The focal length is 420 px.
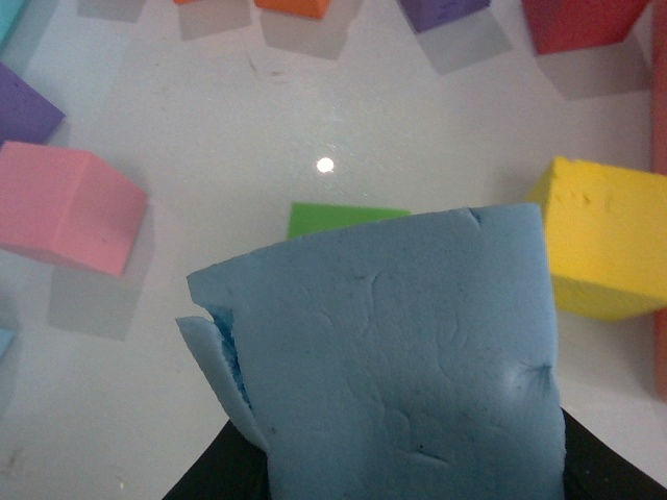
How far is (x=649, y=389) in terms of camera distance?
0.226 m

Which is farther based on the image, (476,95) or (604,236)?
(476,95)

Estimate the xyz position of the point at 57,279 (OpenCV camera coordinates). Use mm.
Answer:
(-198, 18, 294)

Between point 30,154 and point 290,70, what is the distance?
7.31 inches

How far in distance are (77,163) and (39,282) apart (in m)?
0.111

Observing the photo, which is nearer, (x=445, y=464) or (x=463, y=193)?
(x=445, y=464)

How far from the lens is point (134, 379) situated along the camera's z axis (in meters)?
0.266

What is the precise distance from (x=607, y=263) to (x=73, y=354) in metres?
0.318

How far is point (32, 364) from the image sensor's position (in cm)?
27.8

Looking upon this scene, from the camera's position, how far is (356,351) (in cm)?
6.5

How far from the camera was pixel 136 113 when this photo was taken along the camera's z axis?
32.9 centimetres

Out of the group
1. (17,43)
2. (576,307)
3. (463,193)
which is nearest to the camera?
(576,307)

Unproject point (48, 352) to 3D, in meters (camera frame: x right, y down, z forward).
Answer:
(-0.194, 0.066, 0.279)

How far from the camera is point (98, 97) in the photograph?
13.34 inches

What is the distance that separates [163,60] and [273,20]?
3.84 inches

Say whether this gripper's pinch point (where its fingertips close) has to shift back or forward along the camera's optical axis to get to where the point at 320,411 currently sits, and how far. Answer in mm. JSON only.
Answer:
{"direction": "back", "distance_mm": 35}

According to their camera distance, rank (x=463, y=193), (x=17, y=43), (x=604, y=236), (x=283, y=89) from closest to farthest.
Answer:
(x=604, y=236)
(x=463, y=193)
(x=283, y=89)
(x=17, y=43)

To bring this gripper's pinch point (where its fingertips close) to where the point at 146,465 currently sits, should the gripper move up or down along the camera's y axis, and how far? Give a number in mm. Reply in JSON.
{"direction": "down", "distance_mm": 106}

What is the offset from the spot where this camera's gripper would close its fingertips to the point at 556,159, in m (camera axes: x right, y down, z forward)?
(0.101, -0.069, 0.102)

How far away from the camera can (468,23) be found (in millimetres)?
315

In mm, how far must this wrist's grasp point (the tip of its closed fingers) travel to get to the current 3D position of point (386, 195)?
193

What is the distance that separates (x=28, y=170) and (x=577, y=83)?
359mm

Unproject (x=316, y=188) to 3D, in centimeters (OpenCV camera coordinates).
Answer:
(-1.2, -4.7, 28.9)

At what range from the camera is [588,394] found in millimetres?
230

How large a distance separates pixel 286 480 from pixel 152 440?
0.229 m

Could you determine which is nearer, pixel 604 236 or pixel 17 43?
pixel 604 236

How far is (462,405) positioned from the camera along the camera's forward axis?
0.063 metres
